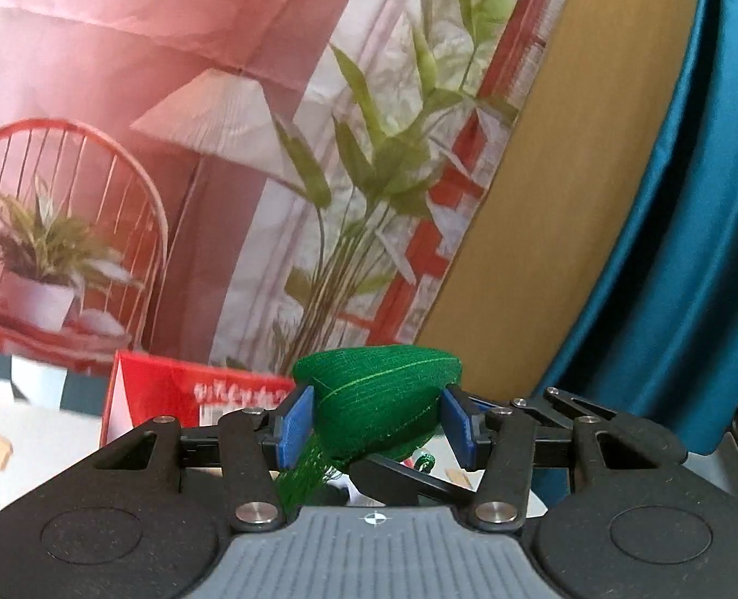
Of the surface at (531, 165) and the surface at (420, 49), the one with the larger depth is the surface at (531, 165).
Of the two, the surface at (705, 337) and the surface at (542, 9), the farther is the surface at (542, 9).
Of the two, the surface at (236, 253) and the surface at (331, 421), the farther is the surface at (236, 253).
The distance from the camera to the surface at (366, 8) is 488 millimeters.
Taking depth into account, the surface at (705, 337) and the surface at (542, 9) are 649 millimeters apart.
